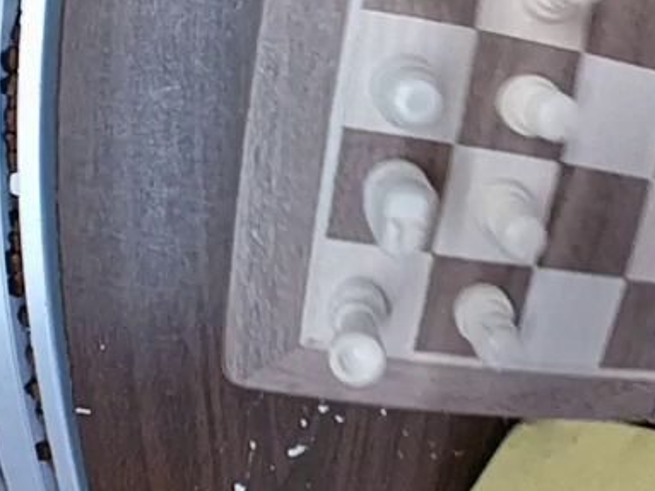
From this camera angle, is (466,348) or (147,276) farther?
(147,276)

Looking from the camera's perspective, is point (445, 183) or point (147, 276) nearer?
point (445, 183)

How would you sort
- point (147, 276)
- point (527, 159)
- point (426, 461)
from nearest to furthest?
1. point (527, 159)
2. point (147, 276)
3. point (426, 461)

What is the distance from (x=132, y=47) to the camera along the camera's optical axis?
166 mm

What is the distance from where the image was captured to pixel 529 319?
6.36 inches

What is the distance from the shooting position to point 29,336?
0.680ft

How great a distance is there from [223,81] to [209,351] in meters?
0.091

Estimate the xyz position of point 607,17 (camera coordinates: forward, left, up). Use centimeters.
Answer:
(13.3, -7.4, 6.0)

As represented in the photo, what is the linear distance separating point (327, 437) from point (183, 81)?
0.438ft

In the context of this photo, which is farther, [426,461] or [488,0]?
[426,461]

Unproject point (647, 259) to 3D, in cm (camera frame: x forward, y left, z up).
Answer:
(15.4, -9.4, -0.5)

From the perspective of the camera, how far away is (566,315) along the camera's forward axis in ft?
0.527

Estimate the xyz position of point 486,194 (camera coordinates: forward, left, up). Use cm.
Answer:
(15.0, -4.2, 1.4)

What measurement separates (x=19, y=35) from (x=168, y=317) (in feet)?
0.359

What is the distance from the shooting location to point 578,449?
0.673 ft

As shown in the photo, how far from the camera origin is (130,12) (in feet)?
0.532

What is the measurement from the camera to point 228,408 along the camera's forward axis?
0.674 ft

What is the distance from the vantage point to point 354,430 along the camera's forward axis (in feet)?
0.677

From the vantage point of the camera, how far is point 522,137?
14.5 cm

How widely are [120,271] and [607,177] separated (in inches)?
6.15

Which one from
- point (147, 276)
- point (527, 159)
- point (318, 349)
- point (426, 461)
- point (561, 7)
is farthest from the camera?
point (426, 461)

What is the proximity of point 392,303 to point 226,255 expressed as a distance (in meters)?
0.057

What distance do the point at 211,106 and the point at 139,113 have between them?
2.4cm
